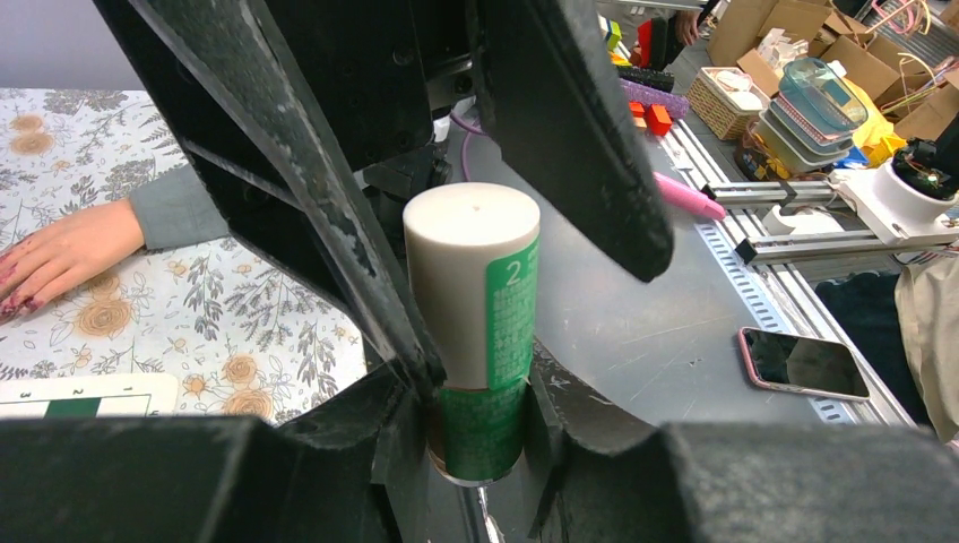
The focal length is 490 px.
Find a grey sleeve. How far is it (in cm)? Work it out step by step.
Pixel: (178, 215)
Edges: (165, 173), (189, 243)
Size in the image = √((189 - 165)² + (243 - 173)²) = 74 px
Actual size ≈ 7.7 cm
Depth = focal length · actual size / size in the image = 490 · 7.7 / 74 = 51.0 cm
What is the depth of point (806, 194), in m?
0.771
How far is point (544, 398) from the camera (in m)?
0.091
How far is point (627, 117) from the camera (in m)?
0.088
